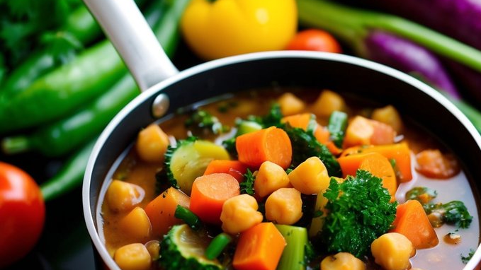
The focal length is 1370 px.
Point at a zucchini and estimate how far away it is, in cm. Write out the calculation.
Location: (188, 162)
Edge pixels: (158, 183), (217, 144)
Apparent span = √((217 - 158)² + (183 - 144)²) = 71 px
True span ≈ 2.9 cm
Depth = focal length · true span / apparent span = 1370 · 2.9 / 71 = 56.0 cm
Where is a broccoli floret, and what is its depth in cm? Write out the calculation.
Location: (356, 214)
Edge pixels: (339, 251), (372, 175)
Apparent span = √((372 - 339)² + (251 - 175)²) = 83 px
True span ≈ 3.2 cm
Depth = focal length · true span / apparent span = 1370 · 3.2 / 83 = 52.8 cm
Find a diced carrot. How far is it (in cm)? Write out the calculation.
Location: (390, 153)
Edge pixels: (350, 145), (411, 162)
Apparent span = √((411 - 350)² + (162 - 145)²) = 63 px
True span ≈ 2.6 cm
Depth = focal length · true span / apparent span = 1370 · 2.6 / 63 = 56.5 cm
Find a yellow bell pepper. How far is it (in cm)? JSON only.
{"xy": [239, 11], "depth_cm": 68.6}
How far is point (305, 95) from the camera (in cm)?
61.9
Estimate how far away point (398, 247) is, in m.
0.515
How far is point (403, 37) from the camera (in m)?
0.694
